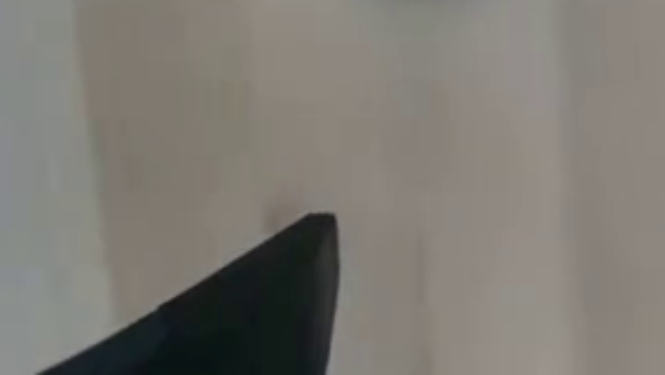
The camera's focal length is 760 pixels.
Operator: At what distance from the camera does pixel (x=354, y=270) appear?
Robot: ~23.8 centimeters.
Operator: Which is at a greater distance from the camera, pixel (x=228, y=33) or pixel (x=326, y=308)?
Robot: Pixel (x=228, y=33).
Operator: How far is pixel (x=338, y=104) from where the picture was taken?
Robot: ~22.8 centimeters.
